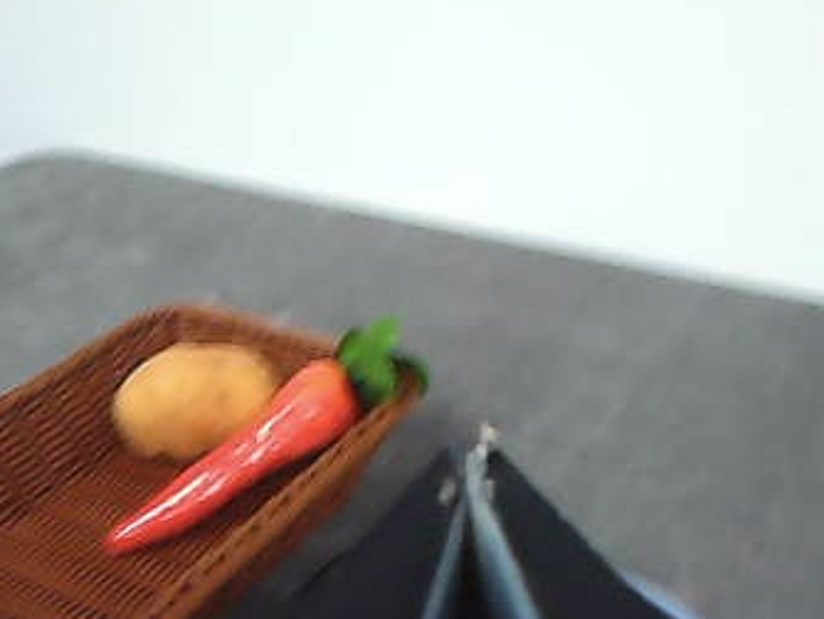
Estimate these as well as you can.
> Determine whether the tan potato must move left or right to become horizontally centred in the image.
right
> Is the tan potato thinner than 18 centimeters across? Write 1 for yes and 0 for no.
1
